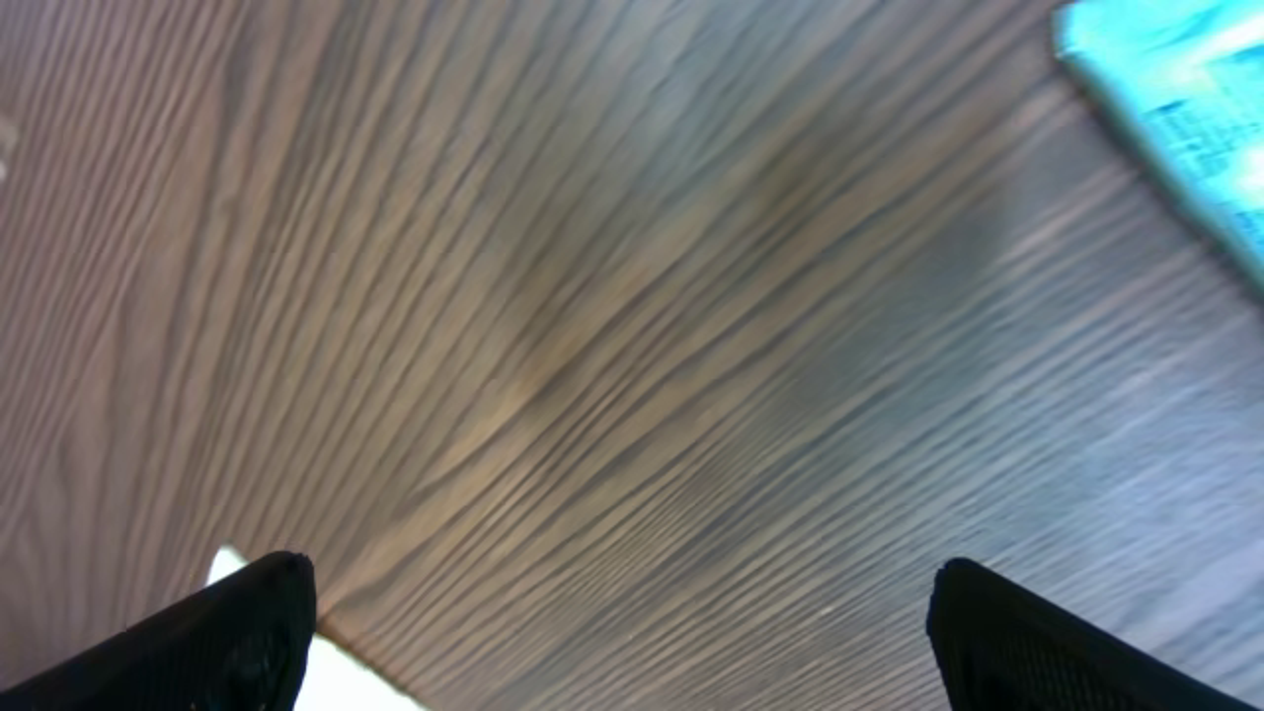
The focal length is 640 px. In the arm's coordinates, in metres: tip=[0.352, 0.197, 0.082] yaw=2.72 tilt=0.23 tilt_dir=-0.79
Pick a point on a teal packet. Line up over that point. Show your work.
Teal packet: at (1166, 56)
Going straight down, the gripper lands at: (697, 373)
Gap right in the picture ≈ 0.082 m
Gap up in the picture ≈ 0.077 m
Picture right, in the arm's axes = (cos(yaw), sin(yaw)) = (cos(2.72), sin(2.72)) = (-0.912, 0.409)
Picture up, in the arm's axes = (-sin(yaw), cos(yaw)) = (-0.409, -0.912)
Move = gap right × picture right + gap up × picture up = 0.082 × (-0.912, 0.409) + 0.077 × (-0.409, -0.912) = (-0.106, -0.037) m
Target = tip + move = (0.352, 0.197) + (-0.106, -0.037) = (0.246, 0.160) m
Length of the move = √((-0.106)² + (-0.037)²) = 0.112 m
Already lined up (within 0.02 m)? 0.112 ≥ 0.02, so no
